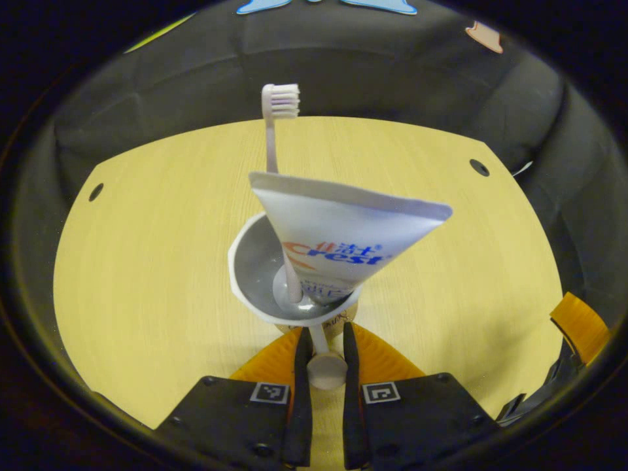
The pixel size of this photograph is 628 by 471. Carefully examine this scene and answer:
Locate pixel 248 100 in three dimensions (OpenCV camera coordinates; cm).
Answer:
(-16.7, -38.4, 39.6)

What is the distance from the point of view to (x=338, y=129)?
452 mm

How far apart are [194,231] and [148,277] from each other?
0.129m

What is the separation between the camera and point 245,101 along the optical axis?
15.60 inches

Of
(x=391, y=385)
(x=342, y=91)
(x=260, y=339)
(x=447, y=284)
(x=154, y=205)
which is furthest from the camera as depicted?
(x=342, y=91)

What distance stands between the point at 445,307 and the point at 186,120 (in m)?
0.760

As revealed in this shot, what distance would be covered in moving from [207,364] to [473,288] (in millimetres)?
451

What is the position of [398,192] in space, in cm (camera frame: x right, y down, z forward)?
(15.8, -9.2, 36.1)

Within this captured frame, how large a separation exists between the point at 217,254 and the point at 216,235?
0.039 meters

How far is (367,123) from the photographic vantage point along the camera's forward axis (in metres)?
0.469

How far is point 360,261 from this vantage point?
0.065 metres

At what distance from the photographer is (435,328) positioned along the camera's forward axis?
24.7cm

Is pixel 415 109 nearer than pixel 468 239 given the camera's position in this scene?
No

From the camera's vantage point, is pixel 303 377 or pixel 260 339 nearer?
pixel 303 377

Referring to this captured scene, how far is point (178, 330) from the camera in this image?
231mm

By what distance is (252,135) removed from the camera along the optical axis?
433 mm

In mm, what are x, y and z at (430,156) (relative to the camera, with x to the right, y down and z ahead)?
(287, -225, 423)

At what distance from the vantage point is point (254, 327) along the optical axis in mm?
246

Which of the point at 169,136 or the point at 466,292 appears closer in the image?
the point at 466,292

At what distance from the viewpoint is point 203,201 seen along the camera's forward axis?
0.341 metres

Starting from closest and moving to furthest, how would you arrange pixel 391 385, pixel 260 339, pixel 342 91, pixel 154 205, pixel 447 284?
pixel 391 385 < pixel 260 339 < pixel 447 284 < pixel 154 205 < pixel 342 91

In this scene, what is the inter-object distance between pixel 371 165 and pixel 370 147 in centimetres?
7.1

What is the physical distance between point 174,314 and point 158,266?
9.8 cm
